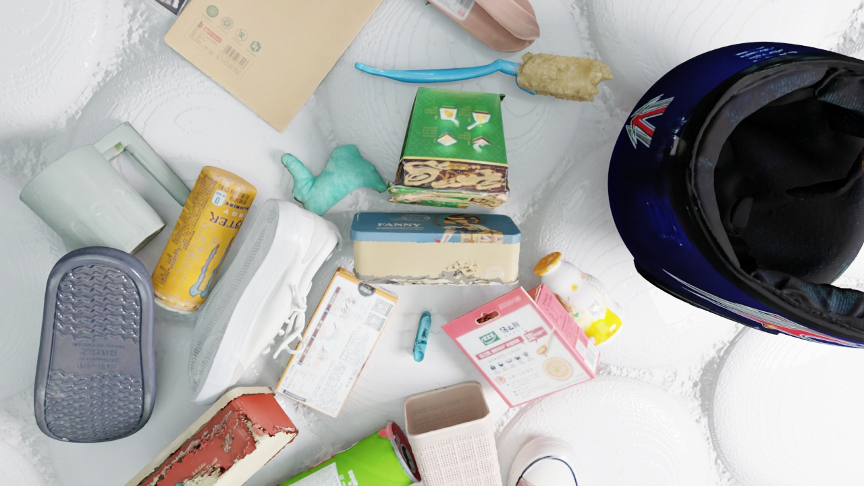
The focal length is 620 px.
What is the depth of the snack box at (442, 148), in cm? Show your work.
Edge pixels: (388, 188), (509, 188)
Physical size across the view ≈ 12.0 cm
Apparent size = 509 - 388 = 121 px
Distance = focal length × physical size / apparent size = 620 × 12.0 / 121 = 61.5 cm
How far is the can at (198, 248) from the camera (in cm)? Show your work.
Edge pixels: (231, 172), (167, 309)
Physical size across the view ≈ 15.4 cm
Apparent size = √((231 - 167)² + (309 - 172)²) = 151 px
Distance = focal length × physical size / apparent size = 620 × 15.4 / 151 = 63.2 cm
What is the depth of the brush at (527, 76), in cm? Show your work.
Edge pixels: (355, 62), (598, 89)
Physical size across the view ≈ 24.5 cm
Apparent size = √((598 - 355)² + (89 - 62)²) = 244 px
Distance = focal length × physical size / apparent size = 620 × 24.5 / 244 = 62.3 cm
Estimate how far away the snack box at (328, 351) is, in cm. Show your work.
Edge pixels: (367, 284), (305, 405)
Physical size across the view ≈ 14.8 cm
Apparent size = √((367 - 305)² + (405 - 284)²) = 136 px
Distance = focal length × physical size / apparent size = 620 × 14.8 / 136 = 67.5 cm
